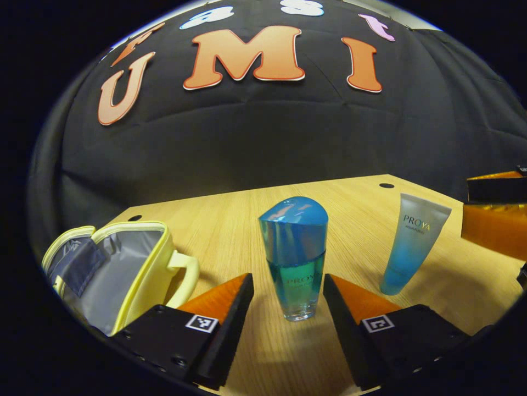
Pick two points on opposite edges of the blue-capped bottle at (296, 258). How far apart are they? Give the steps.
Actual size ≈ 3.7 cm
Edges: (268, 264), (324, 253)
Apparent size = √((324 − 268)² + (264 − 253)²) = 57 px
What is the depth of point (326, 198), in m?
0.48
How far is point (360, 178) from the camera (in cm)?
65.4
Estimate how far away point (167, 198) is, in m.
0.54
